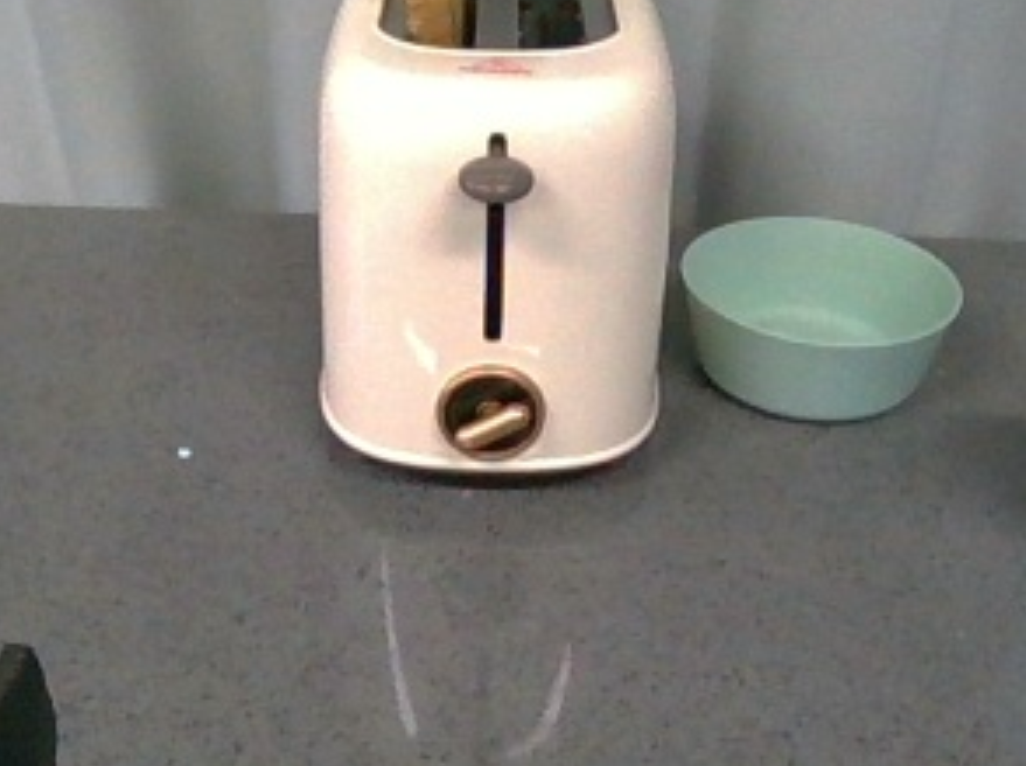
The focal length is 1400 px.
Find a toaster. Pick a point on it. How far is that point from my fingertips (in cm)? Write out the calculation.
Where the fingertips would meet: at (594, 705), depth ≈ 10.2 cm
Toaster: at (498, 166), depth ≈ 45.4 cm
Ahead = object depth - fingertip depth = 45.4 - 10.2 = 35.2 cm
Right of the fingertips ≈ 0.0 cm
Down from the fingertips ≈ -10.1 cm
Straight-line distance = √(ahead² + right² + down²) = √(35.2² + 0.0² + (-10.1)²) = 36.6 cm
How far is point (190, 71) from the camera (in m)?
0.752
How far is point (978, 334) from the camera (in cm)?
67.2
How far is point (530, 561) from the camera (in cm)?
51.1
